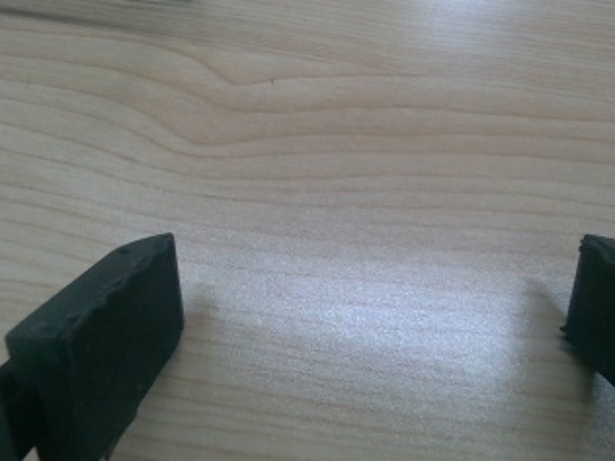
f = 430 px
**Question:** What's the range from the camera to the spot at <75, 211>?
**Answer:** 4.6 inches

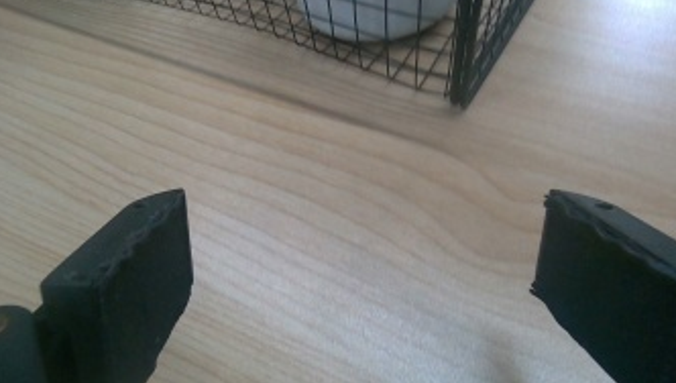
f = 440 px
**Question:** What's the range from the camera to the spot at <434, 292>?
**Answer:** 5.3 inches

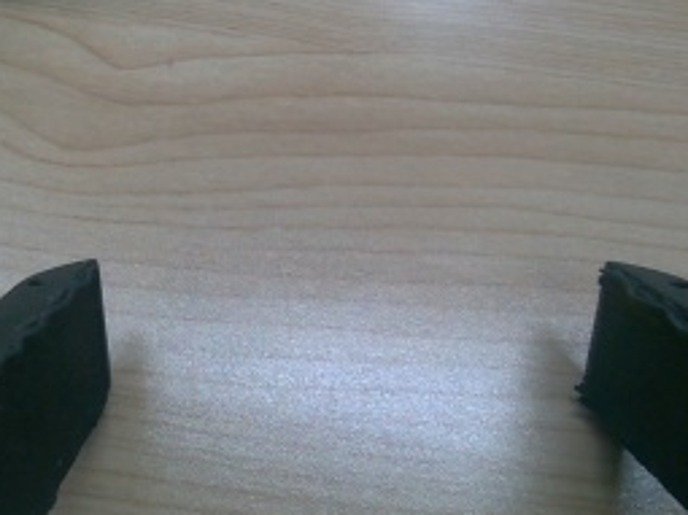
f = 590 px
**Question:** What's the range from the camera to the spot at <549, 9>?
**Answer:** 6.0 inches

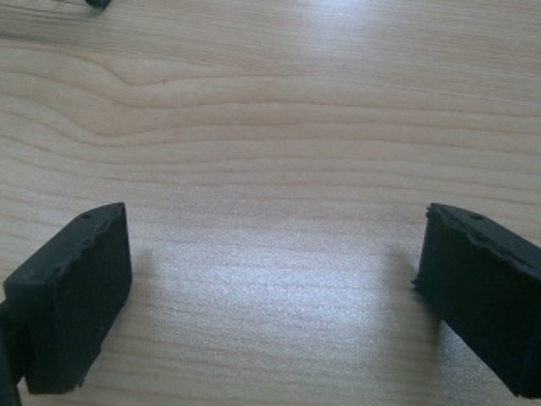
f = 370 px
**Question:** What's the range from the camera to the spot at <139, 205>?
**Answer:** 4.4 inches

